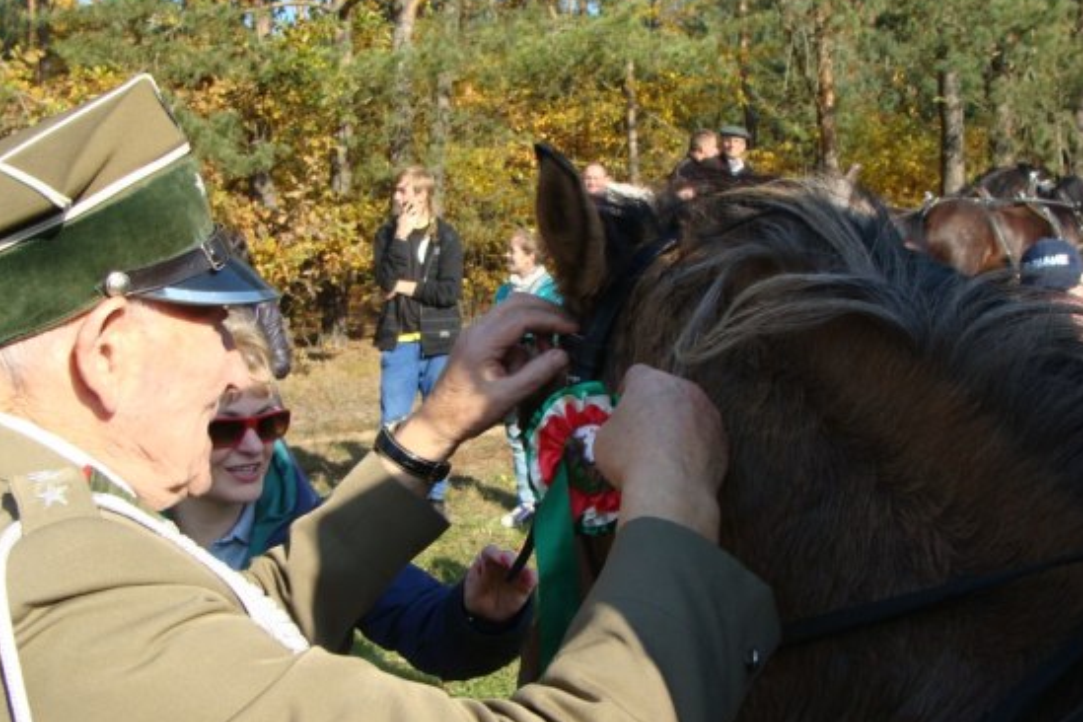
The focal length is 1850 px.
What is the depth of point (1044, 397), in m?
1.454
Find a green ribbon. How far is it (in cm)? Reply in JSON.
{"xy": [555, 567], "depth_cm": 156.7}
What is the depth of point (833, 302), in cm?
149.7
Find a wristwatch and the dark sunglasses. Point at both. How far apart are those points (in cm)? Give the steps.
Wristwatch: at (409, 458), depth ≈ 172.0 cm
Dark sunglasses: at (249, 423), depth ≈ 217.3 cm
Gap across the image ≈ 21.3 cm
Depth gap = 217.3 − 172.0 = 45.3 cm
Distance = √(gap across the image² + depth gap²) = √(21.3² + 45.3²) = 50.1 cm
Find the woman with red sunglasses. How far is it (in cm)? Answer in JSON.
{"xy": [288, 496], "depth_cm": 227.0}
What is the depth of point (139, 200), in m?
1.431
